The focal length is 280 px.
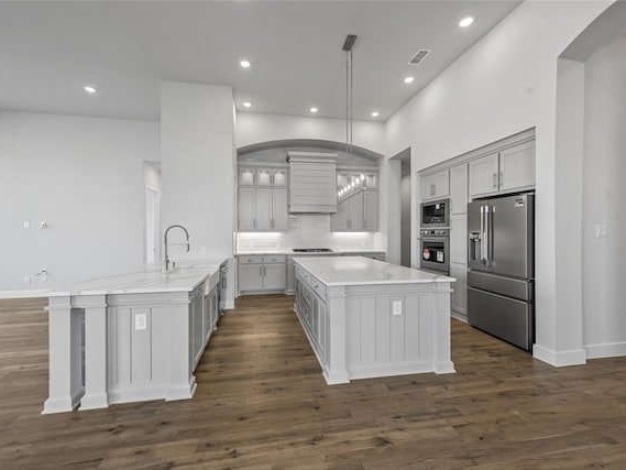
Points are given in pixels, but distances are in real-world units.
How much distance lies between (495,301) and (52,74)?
6.63 meters

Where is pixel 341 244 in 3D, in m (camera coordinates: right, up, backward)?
(0.65, -0.23, -6.52)

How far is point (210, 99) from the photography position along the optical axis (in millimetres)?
4300

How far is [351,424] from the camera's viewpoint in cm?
179

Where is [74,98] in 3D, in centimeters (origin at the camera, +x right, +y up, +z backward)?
(-409, 234, -459)

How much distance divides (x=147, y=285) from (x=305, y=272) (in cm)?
170

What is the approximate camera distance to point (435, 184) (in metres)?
4.48

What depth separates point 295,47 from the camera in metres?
3.51

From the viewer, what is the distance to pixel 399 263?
6.17m

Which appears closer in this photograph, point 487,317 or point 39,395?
point 39,395

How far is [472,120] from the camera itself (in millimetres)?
3615

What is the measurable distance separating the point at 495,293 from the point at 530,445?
1883 mm

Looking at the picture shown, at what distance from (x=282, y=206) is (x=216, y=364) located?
3772mm

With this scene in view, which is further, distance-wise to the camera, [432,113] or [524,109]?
[432,113]

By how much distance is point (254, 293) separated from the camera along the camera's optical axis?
5574 millimetres

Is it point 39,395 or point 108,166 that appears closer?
point 39,395

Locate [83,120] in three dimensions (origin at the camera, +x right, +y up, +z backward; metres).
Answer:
(-4.55, 2.26, -5.31)

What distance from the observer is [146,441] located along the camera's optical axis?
1604 millimetres

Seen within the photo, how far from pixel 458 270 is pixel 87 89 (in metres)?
6.32

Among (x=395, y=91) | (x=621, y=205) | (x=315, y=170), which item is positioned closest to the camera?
(x=621, y=205)

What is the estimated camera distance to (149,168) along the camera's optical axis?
5925 mm

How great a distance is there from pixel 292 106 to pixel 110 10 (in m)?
2.91

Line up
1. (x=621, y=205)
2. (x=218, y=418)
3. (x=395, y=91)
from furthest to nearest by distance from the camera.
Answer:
(x=395, y=91) > (x=621, y=205) > (x=218, y=418)
